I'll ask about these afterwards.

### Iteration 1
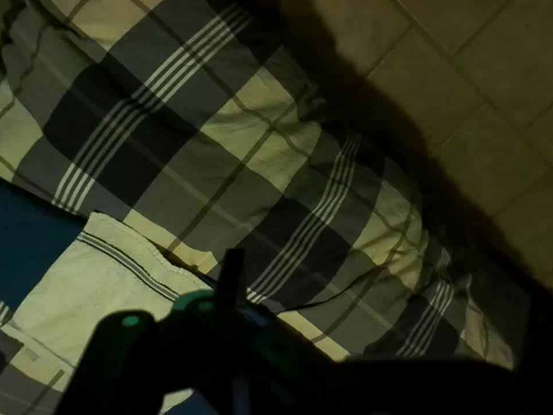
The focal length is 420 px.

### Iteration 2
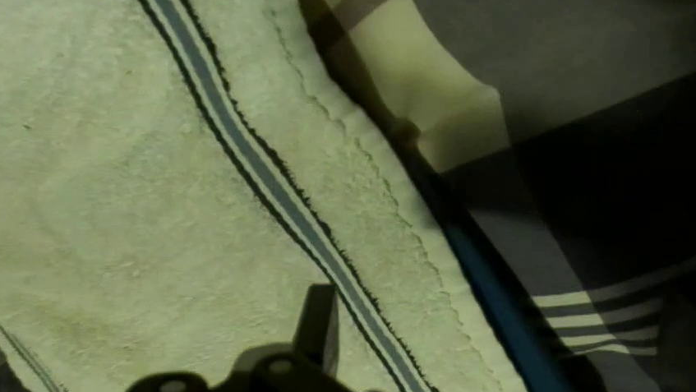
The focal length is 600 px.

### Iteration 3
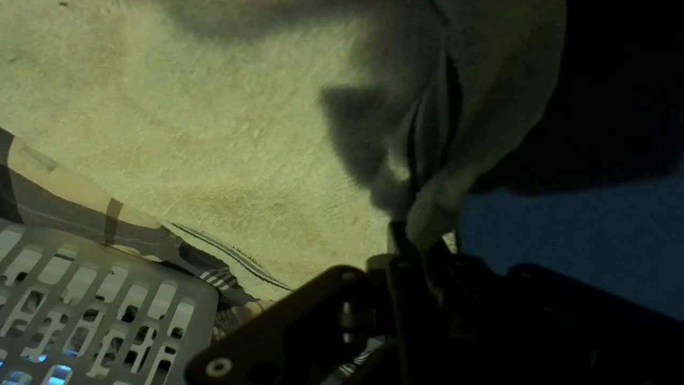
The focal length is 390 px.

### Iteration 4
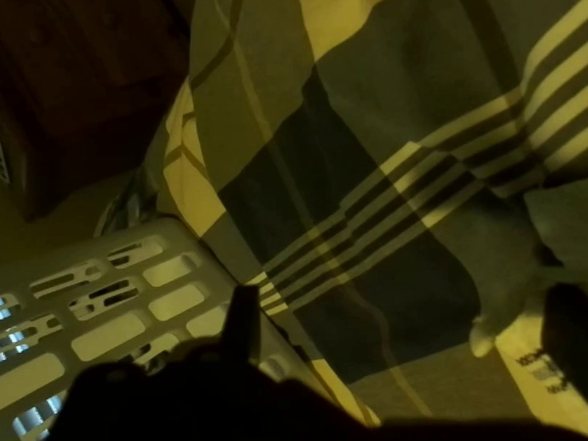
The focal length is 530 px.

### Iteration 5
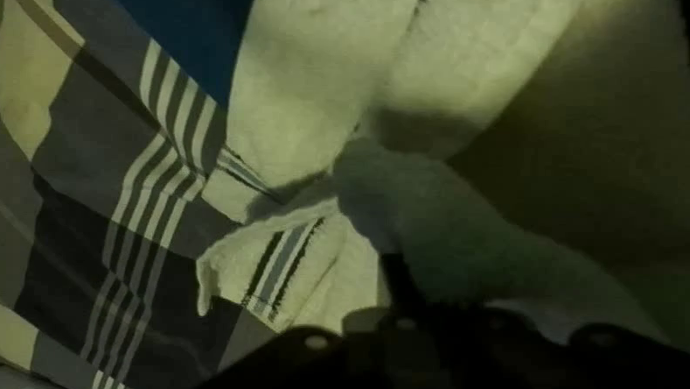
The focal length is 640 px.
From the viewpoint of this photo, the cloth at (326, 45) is 232 mm away.
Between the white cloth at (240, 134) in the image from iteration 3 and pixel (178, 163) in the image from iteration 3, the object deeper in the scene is pixel (178, 163) in the image from iteration 3.
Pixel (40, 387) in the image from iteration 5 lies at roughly 562 mm from the camera.
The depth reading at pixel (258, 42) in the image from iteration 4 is 309 mm.
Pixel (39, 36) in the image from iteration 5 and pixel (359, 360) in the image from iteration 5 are 300 mm apart.
